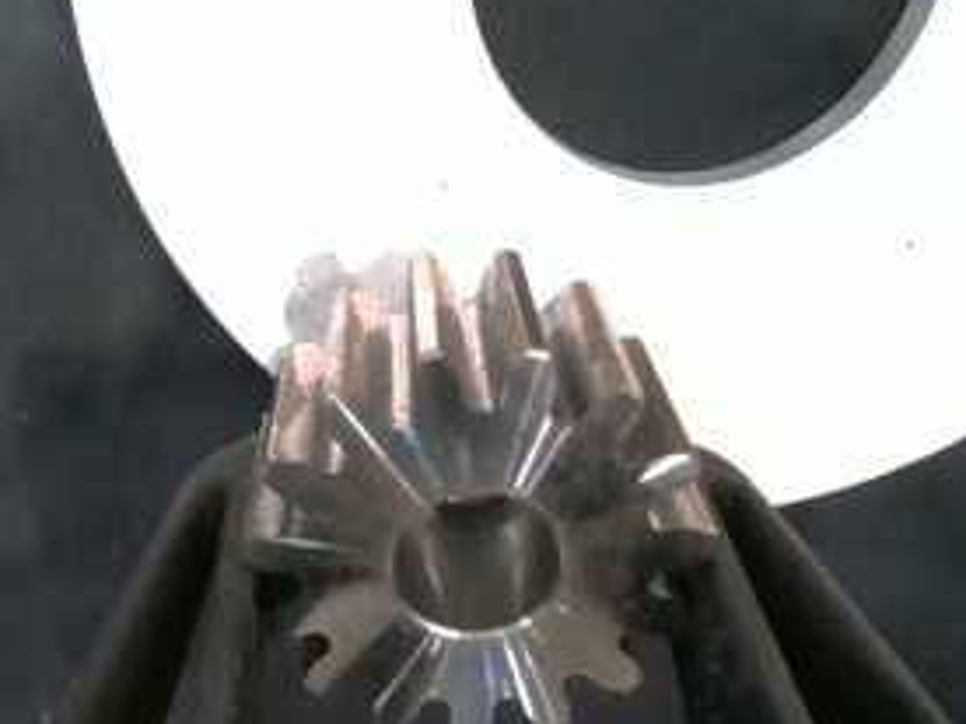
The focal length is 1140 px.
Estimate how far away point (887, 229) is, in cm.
13.3
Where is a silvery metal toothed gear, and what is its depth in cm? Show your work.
Location: (481, 508)
Endpoints: (259, 449), (705, 541)
Apparent span = sqrt((705 - 259)^2 + (541 - 449)^2) = 455 px
True span ≈ 3.9 cm
Distance = focal length * true span / apparent span = 1140 * 3.9 / 455 = 9.8 cm
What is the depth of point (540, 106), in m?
0.131
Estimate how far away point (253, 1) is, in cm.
12.5
